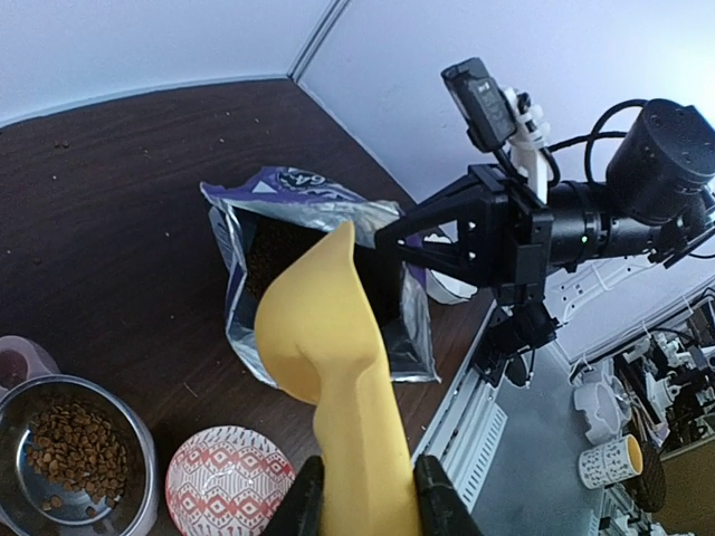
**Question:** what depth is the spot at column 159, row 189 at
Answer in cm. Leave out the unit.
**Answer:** 44.4

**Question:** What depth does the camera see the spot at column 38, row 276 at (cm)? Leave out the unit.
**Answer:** 29.3

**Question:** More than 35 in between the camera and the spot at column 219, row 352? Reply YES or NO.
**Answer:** NO.

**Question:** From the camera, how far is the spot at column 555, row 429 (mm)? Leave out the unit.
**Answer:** 655

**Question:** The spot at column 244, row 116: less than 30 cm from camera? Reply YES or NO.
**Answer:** NO.

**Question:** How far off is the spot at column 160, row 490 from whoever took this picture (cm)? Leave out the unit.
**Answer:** 26.9

